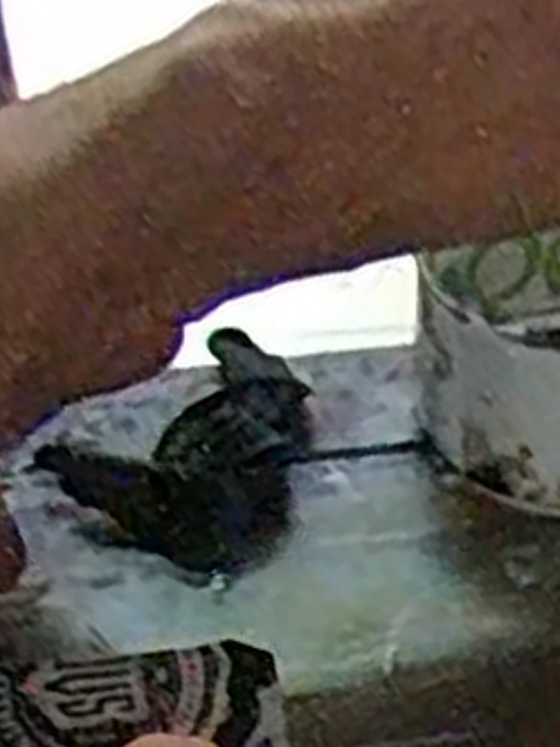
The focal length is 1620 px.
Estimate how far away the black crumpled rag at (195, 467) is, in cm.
37.7
